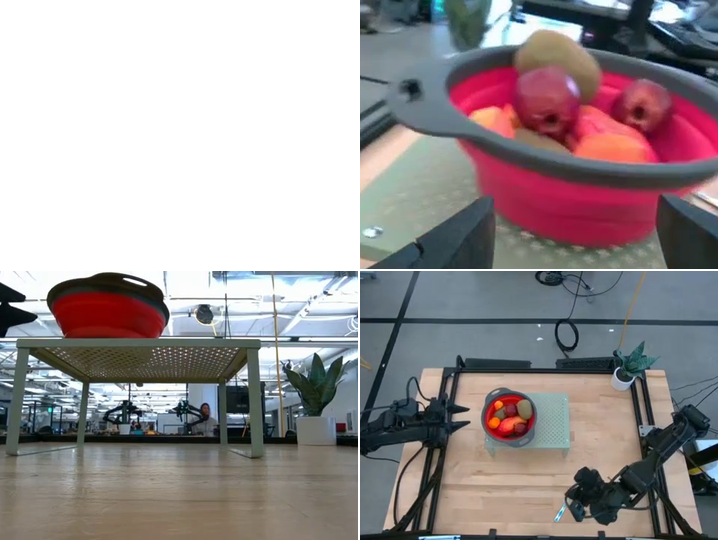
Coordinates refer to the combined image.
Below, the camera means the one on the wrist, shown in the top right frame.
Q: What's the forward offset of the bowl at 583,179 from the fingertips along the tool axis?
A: 4.5 centimeters
